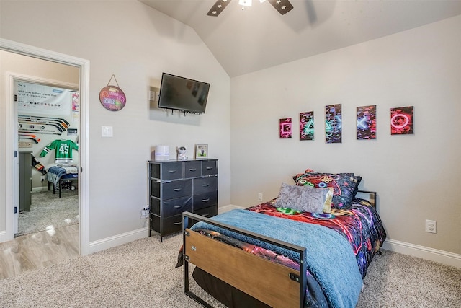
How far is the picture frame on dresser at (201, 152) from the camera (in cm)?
366.8
